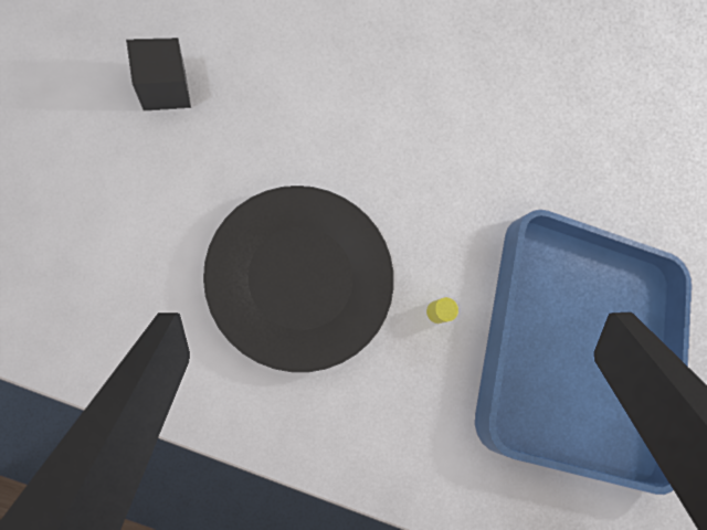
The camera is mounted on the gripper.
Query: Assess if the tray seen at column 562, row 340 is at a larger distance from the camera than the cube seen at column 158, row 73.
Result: Yes
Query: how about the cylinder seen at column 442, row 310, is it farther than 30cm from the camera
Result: Yes
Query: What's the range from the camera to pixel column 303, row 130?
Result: 44.5cm
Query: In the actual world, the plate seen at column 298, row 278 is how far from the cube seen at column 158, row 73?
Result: 21.0cm
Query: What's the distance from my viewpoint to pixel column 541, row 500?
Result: 41.9cm
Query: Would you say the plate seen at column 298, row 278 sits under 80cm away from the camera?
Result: Yes
